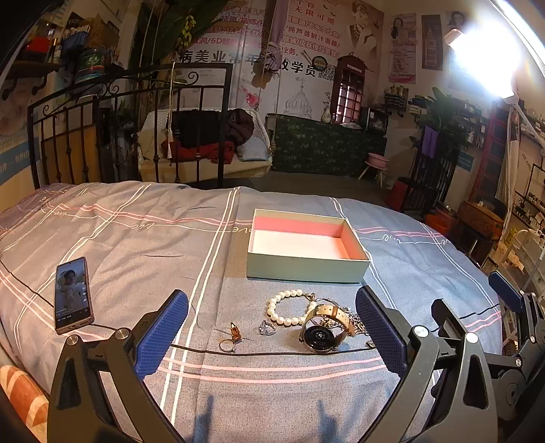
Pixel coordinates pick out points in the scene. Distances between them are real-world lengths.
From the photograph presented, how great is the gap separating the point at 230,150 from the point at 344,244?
143.3 centimetres

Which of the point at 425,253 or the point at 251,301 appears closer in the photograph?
the point at 251,301

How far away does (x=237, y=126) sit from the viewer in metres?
1.692

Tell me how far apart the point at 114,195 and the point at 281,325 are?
0.595 metres

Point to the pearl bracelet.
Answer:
[287, 306]

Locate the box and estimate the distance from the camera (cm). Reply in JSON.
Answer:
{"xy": [306, 245], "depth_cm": 42.2}

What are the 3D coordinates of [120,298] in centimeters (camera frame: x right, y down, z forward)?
(-22.6, 10.1, 23.7)

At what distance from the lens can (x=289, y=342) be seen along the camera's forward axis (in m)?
0.226

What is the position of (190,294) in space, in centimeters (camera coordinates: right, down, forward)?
(-12.1, 9.6, 28.2)

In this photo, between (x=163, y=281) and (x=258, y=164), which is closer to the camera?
(x=163, y=281)

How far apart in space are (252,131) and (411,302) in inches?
74.63

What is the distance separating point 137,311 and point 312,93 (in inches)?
128.09

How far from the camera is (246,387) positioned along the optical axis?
6.59 inches

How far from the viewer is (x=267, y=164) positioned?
1630mm

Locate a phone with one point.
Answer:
(73, 294)

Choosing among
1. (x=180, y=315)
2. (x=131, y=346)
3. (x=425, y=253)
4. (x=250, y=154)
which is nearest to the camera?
(x=131, y=346)

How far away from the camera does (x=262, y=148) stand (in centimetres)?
167.6

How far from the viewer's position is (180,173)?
4.595 ft

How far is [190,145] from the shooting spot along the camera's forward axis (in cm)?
149.7

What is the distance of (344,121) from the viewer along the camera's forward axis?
112.02 inches

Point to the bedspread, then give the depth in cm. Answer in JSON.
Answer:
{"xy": [102, 239], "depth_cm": 35.0}
